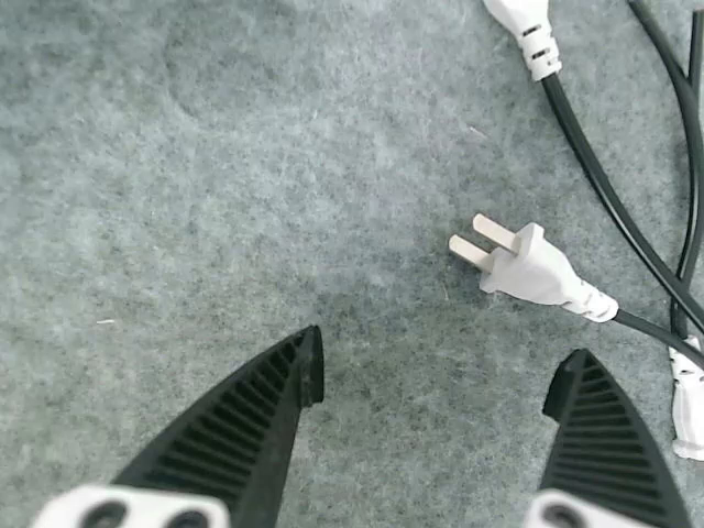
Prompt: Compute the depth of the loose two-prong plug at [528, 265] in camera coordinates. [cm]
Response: 14.1

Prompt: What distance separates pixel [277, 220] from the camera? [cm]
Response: 14.9

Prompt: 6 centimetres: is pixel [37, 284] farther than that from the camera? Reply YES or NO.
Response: YES

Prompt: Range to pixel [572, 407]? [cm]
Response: 10.2

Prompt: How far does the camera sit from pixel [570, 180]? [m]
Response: 0.168

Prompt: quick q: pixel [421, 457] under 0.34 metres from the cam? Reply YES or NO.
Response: YES

